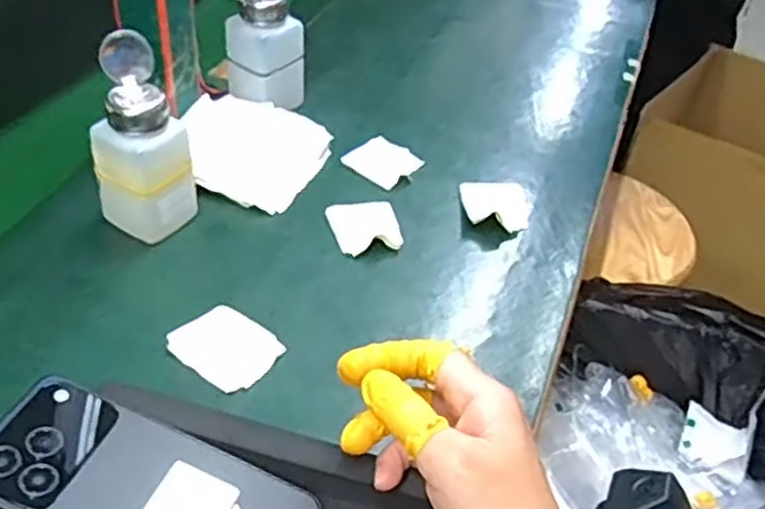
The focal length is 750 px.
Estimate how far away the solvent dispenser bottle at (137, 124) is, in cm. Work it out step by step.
Endpoints: (117, 29), (158, 243)
Physical span ≈ 15.0 cm
Apparent span = √((158 − 117)² + (243 − 29)²) = 218 px
Depth = focal length × physical span / apparent span = 750 × 15.0 / 218 = 51.6 cm
